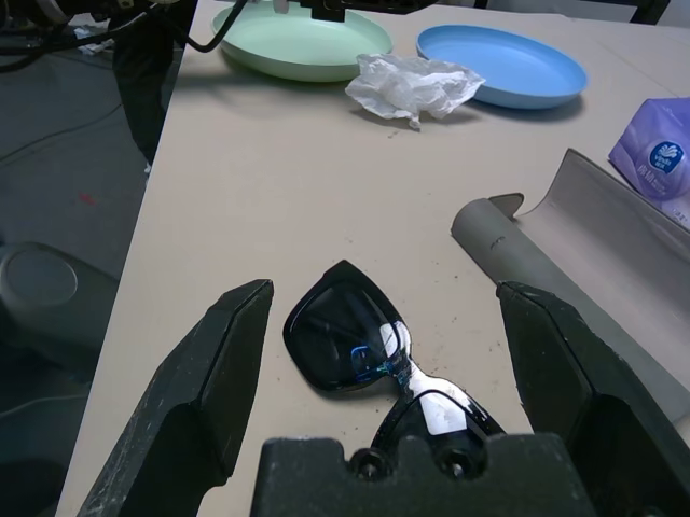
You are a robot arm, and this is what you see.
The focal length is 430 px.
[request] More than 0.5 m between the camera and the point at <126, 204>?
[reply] Yes
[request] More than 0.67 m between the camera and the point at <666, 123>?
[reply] No
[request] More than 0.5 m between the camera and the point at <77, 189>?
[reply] Yes
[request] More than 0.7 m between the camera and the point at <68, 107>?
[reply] Yes
